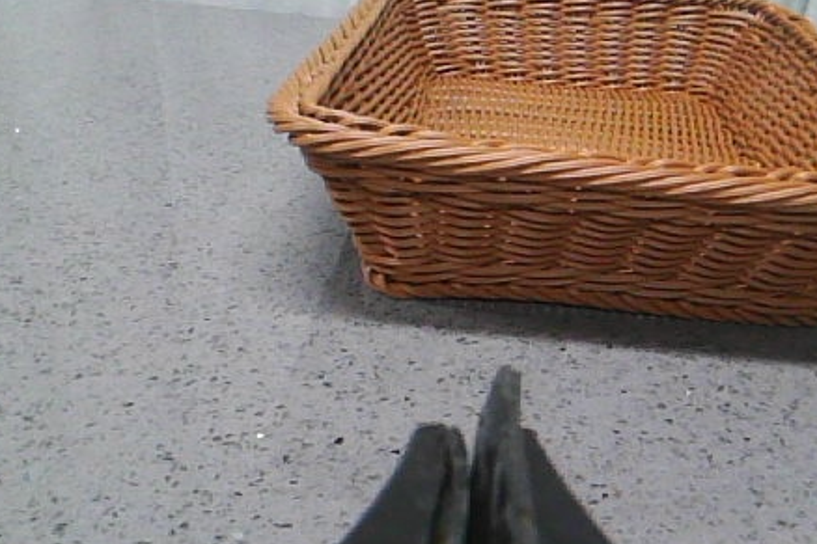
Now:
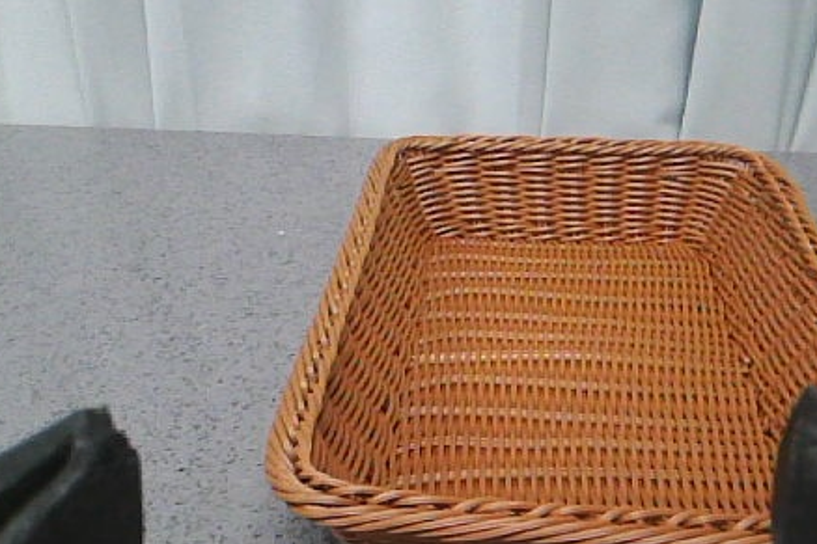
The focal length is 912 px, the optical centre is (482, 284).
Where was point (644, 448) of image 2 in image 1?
hidden
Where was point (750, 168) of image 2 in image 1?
[761, 14]
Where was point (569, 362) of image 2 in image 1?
hidden
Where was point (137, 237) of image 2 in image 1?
[127, 62]
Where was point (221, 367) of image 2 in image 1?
[211, 146]
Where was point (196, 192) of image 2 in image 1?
[190, 40]
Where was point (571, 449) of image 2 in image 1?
hidden
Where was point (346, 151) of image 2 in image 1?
hidden
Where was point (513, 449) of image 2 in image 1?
hidden
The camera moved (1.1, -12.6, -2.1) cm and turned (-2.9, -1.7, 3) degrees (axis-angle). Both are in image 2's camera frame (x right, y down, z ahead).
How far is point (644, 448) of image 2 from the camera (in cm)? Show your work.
Same point in image 1: hidden, so can't triangulate
Estimated depth ≈ 40.3 cm
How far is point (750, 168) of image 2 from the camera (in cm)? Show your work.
Same point in image 1: (761, 14)
Lens distortion: small
Without the rotation = (761, 14) rotated by (2.9, 1.7, -3) degrees = (780, -55)
Shift in y = -55 − 168 = -223 px
Pixels from centre = -55 − 284 = -339 px
Depth = (focal length × move down − pixels from centre × move ahead) / shift = (912 × (-12.6) − (-339) × (-2.1)) / (-223) = (-11491.2 − 711.9) / (-223) = -12203.1 / (-223) = 54.7 cm
